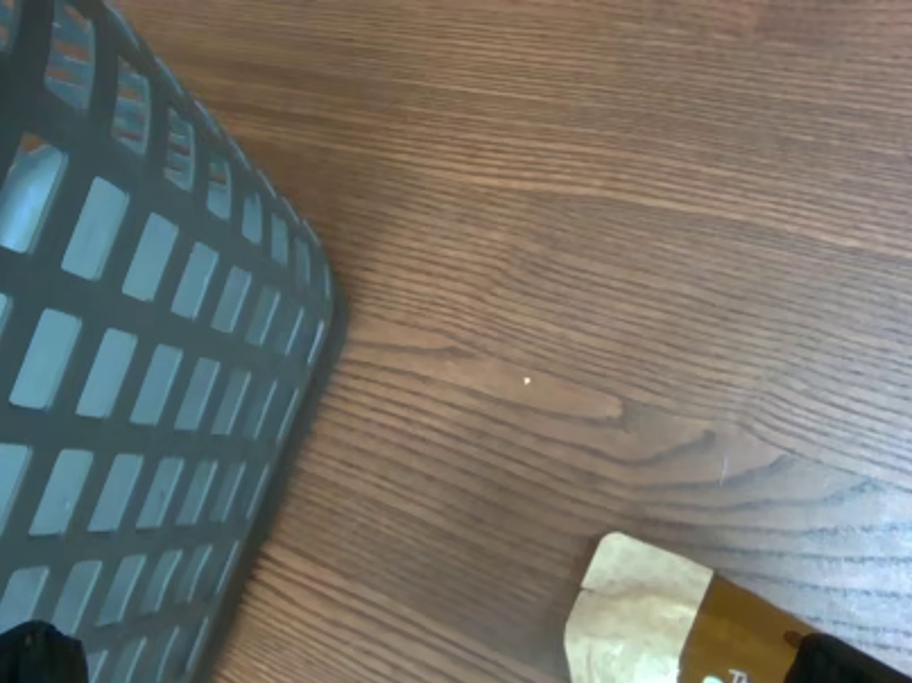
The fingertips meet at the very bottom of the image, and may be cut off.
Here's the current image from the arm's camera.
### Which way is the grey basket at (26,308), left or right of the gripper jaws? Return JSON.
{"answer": "left"}

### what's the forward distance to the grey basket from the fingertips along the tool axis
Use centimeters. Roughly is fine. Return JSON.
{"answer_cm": 10}

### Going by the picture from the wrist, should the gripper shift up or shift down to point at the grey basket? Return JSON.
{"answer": "up"}

